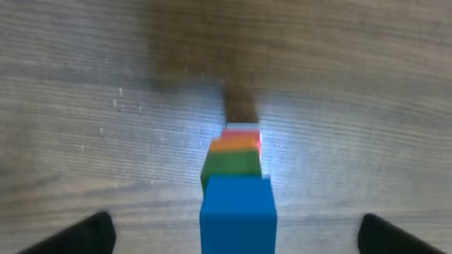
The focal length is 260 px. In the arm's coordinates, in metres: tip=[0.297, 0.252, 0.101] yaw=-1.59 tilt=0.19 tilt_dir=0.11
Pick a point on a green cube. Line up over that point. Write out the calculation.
Green cube: pixel (232, 164)
Going straight down, the gripper lands at: (235, 222)
Offset right in the picture ≈ -0.003 m
Offset up in the picture ≈ 0.010 m
Picture right, in the arm's axes = (cos(yaw), sin(yaw)) = (cos(-1.59), sin(-1.59)) = (-0.019, -1.000)
Picture up, in the arm's axes = (-sin(yaw), cos(yaw)) = (1.000, -0.019)
Move = offset right * picture right + offset up * picture up = -0.003 * (-0.019, -1.000) + 0.010 * (1.000, -0.019) = (0.010, 0.003) m
Goal = tip + move = (0.297, 0.252) + (0.010, 0.003) = (0.307, 0.255) m
Distance to move = sqrt(0.010^2 + 0.003^2) = 0.010 m
Lined up to begin with (within 0.02 m)? 0.010 < 0.02, so yes
